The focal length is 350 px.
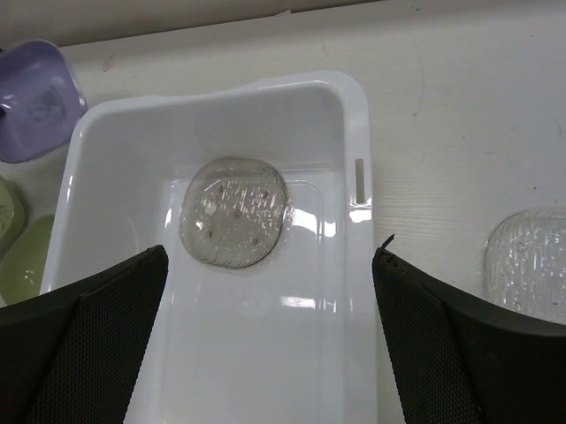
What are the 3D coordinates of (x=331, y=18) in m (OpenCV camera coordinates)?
(0.069, -0.288, 0.496)

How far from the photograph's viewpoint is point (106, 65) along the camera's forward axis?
598 millimetres

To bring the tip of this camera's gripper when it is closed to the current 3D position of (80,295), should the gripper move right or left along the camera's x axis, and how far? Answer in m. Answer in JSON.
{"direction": "left", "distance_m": 0.047}

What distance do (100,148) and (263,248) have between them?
0.722ft

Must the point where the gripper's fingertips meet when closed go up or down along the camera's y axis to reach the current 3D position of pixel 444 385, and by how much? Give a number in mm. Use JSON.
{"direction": "down", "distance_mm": 25}

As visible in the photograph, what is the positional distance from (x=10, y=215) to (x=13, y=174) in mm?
90

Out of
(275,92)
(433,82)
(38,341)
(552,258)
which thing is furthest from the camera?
(433,82)

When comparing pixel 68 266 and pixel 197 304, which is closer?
pixel 68 266

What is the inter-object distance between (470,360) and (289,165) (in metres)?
0.390

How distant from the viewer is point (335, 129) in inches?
13.52

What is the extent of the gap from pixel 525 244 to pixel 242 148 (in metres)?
0.333

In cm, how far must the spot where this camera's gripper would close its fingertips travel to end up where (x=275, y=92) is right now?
21.9

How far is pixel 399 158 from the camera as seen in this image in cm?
42.1

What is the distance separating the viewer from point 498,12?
16.97 inches

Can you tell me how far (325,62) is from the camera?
481 mm

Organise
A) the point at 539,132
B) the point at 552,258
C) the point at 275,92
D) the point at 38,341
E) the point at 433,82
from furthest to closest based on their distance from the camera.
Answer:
the point at 433,82 → the point at 539,132 → the point at 552,258 → the point at 275,92 → the point at 38,341

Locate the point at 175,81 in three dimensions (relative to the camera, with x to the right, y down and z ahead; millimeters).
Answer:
(-171, -216, 547)

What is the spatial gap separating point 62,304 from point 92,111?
1.182ft

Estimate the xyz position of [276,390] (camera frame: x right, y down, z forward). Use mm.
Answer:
(-8, 198, 393)

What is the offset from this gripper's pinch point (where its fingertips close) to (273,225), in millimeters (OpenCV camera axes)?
(-6, -6, 289)

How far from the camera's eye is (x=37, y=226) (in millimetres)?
515

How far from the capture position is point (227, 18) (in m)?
0.549

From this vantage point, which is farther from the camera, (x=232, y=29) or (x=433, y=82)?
(x=232, y=29)

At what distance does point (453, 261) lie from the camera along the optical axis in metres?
0.377

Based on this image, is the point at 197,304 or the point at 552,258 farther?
the point at 197,304

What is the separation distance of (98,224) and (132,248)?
0.059 m

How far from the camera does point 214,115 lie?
1.175ft
